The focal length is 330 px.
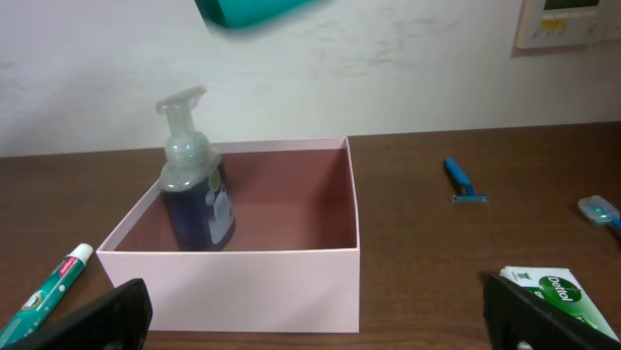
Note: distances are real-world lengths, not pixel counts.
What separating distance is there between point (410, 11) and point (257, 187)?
0.368 meters

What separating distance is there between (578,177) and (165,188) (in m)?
0.524

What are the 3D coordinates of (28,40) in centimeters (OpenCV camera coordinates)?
(-47.4, -22.7, 54.7)

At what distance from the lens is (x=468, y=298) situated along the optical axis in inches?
11.45

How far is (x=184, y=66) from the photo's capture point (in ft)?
1.863

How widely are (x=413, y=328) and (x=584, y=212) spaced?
0.264 metres

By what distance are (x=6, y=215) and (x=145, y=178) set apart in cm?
18.7

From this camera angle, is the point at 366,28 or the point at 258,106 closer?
the point at 366,28

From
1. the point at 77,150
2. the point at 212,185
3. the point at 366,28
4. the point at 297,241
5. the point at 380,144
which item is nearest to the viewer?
the point at 212,185

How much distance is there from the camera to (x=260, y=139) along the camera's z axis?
0.637 m

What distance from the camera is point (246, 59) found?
561 mm

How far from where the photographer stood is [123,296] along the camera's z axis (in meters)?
0.082

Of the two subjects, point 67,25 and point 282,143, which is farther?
point 67,25

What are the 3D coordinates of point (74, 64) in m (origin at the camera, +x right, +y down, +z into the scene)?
(-0.411, -0.192, 0.567)

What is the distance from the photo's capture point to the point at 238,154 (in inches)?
15.70

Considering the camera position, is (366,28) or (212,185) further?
(366,28)

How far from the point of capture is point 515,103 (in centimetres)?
59.2

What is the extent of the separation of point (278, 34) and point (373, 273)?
0.408m

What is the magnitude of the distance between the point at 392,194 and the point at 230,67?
13.78 inches

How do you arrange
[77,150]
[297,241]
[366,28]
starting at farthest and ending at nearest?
[77,150] → [366,28] → [297,241]

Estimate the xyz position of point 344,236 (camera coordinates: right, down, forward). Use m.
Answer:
(0.038, 0.069, 0.373)

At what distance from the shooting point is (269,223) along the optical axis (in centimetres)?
40.5

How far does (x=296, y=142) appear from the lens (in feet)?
1.275
